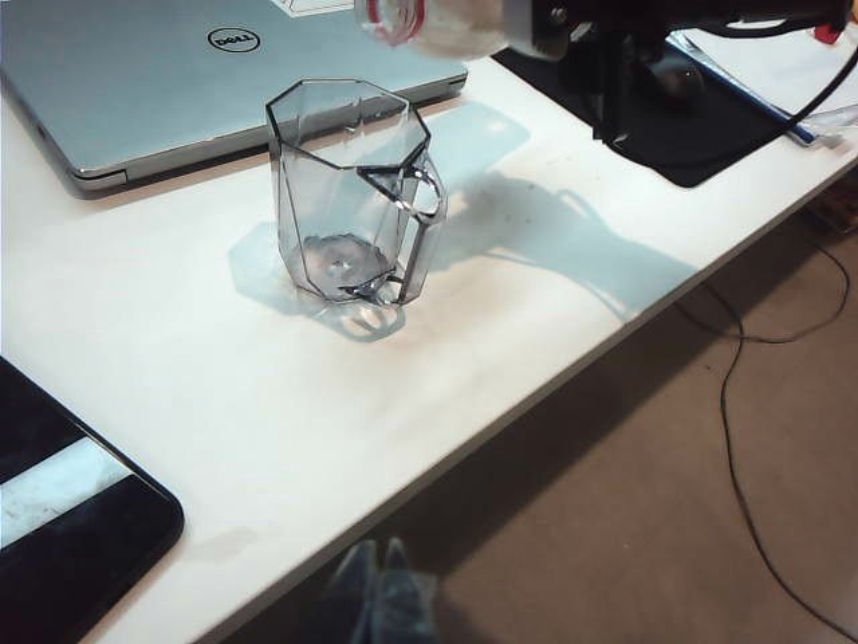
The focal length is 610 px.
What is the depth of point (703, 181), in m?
0.524
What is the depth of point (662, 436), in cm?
126.8
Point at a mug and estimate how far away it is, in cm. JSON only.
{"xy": [351, 188], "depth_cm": 28.9}
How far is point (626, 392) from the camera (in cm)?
132.6
